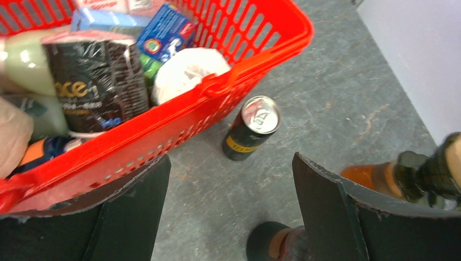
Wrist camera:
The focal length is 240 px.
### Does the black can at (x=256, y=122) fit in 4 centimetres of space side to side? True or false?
false

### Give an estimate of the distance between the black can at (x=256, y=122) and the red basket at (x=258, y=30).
11.9 centimetres

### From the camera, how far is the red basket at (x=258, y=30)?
30.2 centimetres

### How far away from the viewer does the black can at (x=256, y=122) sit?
30.4 centimetres

